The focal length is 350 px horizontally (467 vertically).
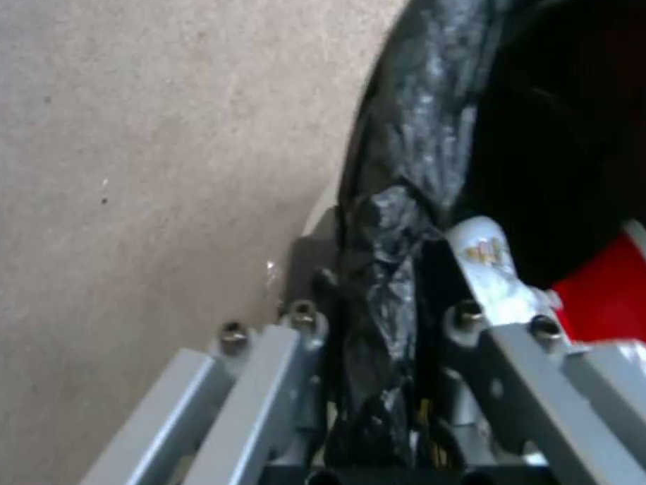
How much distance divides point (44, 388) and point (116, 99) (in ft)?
0.597

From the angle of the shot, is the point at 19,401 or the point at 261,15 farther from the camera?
the point at 261,15

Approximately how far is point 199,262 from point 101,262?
0.249 feet

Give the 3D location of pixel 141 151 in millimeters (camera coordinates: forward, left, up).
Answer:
(297, 158, 60)

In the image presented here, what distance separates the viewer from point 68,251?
0.270m

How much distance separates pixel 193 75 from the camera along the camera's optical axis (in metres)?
0.321

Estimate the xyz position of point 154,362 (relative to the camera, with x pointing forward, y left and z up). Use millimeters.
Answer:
(273, 135, -72)

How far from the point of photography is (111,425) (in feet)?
0.847

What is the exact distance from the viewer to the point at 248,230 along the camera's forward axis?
0.316m

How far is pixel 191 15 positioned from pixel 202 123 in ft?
0.285

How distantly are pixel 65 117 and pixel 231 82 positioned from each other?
0.141m

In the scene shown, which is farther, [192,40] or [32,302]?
[192,40]

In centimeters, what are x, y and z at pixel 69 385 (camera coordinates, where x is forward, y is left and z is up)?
(25.5, 19.0, -8.0)

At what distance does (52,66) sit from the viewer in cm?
28.5

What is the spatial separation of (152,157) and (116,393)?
0.148 metres

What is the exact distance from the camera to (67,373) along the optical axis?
0.838ft

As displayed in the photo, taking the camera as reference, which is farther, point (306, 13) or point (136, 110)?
point (306, 13)

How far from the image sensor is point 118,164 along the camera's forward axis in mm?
290

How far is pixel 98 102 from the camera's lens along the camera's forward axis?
0.292 meters

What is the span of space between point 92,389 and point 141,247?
0.088 m

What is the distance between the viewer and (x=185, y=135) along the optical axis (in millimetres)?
310
